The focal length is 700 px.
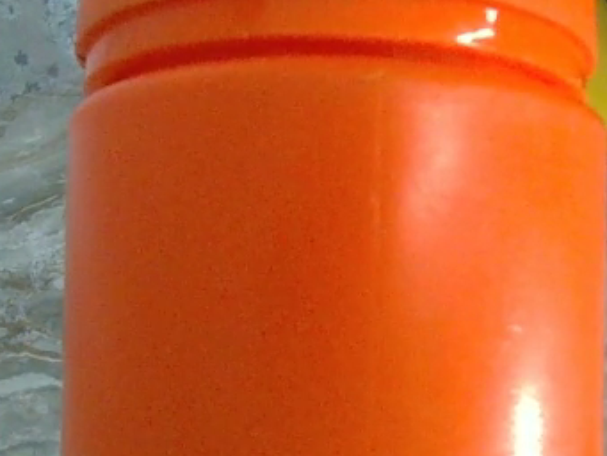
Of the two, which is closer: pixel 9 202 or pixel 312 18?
pixel 312 18

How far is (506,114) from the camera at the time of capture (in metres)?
0.053

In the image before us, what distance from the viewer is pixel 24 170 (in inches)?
19.34

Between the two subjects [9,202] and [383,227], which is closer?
[383,227]

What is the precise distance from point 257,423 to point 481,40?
33 mm

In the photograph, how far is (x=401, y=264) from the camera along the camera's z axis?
0.165 ft

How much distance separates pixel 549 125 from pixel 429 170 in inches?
0.47

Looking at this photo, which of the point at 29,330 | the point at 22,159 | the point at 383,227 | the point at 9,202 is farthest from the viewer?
the point at 22,159

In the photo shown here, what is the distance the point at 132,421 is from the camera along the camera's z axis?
5.4 cm

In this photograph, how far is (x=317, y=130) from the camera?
0.164ft

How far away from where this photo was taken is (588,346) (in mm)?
59

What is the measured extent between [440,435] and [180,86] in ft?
0.106

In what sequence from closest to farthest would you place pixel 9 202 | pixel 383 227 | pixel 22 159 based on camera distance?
pixel 383 227
pixel 9 202
pixel 22 159

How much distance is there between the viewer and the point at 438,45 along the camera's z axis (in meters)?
0.052

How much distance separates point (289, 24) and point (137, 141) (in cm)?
1.5

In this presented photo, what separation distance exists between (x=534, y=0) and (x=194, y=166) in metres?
0.030

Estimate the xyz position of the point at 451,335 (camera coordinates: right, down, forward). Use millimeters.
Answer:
(11, 8, 51)

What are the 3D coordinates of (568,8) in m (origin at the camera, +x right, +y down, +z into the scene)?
(0.022, -0.018, 0.058)

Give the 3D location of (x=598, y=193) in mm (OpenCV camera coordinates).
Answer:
(26, -3, 61)

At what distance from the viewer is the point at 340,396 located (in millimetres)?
50

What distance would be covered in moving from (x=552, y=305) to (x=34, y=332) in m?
0.378

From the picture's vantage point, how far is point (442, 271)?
0.168ft

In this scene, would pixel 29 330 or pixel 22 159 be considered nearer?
pixel 29 330
